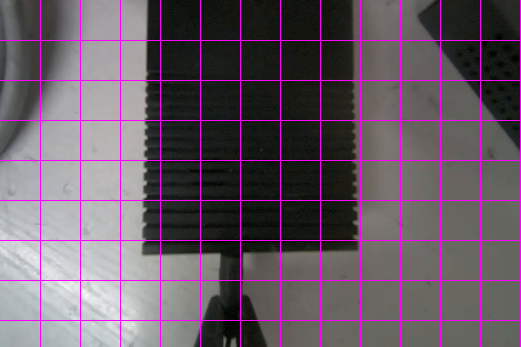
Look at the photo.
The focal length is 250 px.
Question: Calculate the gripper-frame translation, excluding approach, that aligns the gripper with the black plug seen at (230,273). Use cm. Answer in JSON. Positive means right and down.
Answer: {"right_cm": 0.1, "down_cm": -2.1}

